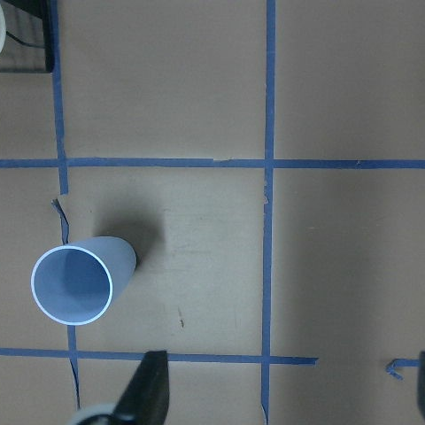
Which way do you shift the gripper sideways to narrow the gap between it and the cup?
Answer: left
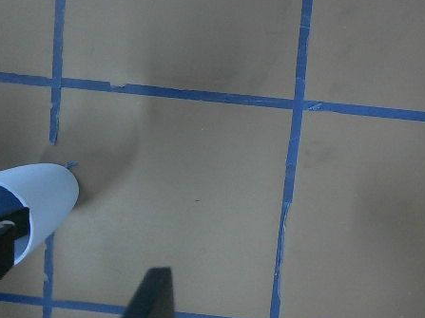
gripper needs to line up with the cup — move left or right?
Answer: left
